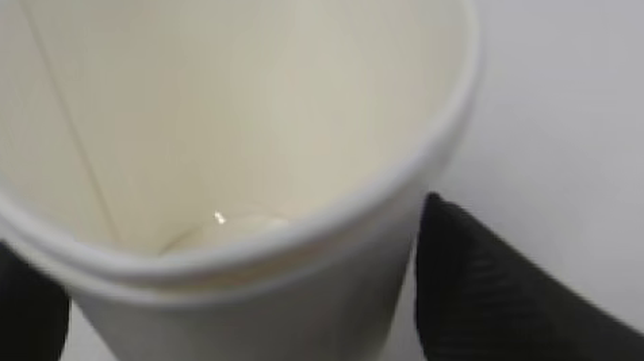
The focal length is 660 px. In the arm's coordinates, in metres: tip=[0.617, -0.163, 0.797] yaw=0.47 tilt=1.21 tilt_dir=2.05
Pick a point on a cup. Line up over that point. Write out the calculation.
Cup: at (219, 121)
Where the gripper would land: (243, 338)
Gap right in the image ≈ -0.004 m
Gap up in the image ≈ 0.032 m
Image right, in the arm's axes = (cos(yaw), sin(yaw)) = (cos(0.47), sin(0.47)) = (0.892, 0.453)
Image up, in the arm's axes = (-sin(yaw), cos(yaw)) = (-0.453, 0.892)
Move = gap right × image right + gap up × image up = -0.004 × (0.892, 0.453) + 0.032 × (-0.453, 0.892) = (-0.018, 0.027) m
New position = tip + move = (0.617, -0.163) + (-0.018, 0.027) = (0.599, -0.136) m
Length of the move = √((-0.018)² + 0.027²) = 0.032 m
Lined up before moving (within 0.02 m)? 0.032 ≥ 0.02, so no
